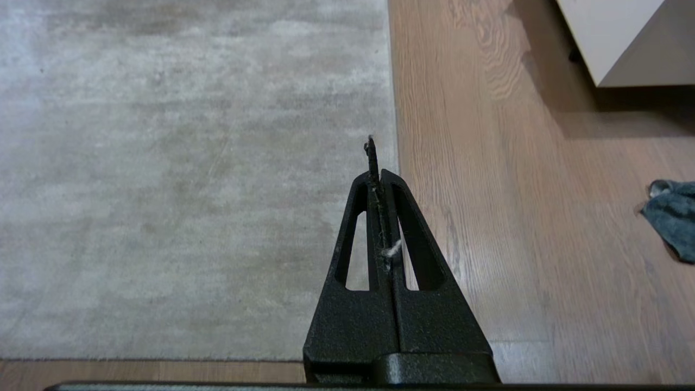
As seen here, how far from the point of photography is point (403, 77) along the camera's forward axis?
0.992 meters

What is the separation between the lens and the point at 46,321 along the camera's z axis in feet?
2.370

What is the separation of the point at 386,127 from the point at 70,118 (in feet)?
2.839

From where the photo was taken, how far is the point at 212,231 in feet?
2.612

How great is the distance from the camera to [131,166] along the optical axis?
34.65 inches

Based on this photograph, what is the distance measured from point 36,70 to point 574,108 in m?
1.550

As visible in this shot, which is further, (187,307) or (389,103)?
(389,103)

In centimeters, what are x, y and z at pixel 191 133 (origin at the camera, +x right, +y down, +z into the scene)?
(-40.9, -19.0, 92.2)

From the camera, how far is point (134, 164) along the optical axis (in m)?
0.883

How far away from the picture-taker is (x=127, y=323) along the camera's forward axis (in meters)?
0.717

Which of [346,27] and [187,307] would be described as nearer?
[187,307]

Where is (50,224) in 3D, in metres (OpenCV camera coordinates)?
(-0.693, 0.040, 0.816)

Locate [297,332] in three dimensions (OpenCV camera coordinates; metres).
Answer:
(-0.098, 0.245, 0.687)

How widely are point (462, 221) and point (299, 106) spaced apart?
0.516 m

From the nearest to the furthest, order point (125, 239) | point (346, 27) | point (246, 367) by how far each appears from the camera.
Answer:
point (246, 367) → point (125, 239) → point (346, 27)

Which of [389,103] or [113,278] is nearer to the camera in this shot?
[113,278]

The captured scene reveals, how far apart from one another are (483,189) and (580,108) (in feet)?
1.255

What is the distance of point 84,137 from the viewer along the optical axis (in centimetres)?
92.8

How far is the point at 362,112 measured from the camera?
93.3 cm

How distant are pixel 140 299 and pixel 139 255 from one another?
98mm

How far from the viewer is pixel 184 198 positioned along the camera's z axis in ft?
2.740

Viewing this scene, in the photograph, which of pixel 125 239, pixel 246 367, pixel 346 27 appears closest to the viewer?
pixel 246 367

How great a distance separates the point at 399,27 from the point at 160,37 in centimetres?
75.6
